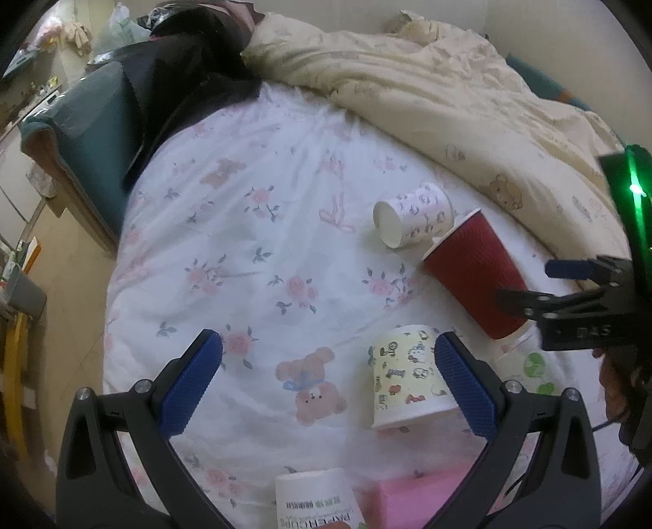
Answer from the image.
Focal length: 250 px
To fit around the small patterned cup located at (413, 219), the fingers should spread 50 mm.
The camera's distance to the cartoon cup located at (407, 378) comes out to 145 mm.
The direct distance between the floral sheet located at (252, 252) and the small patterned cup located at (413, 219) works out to 163 mm.
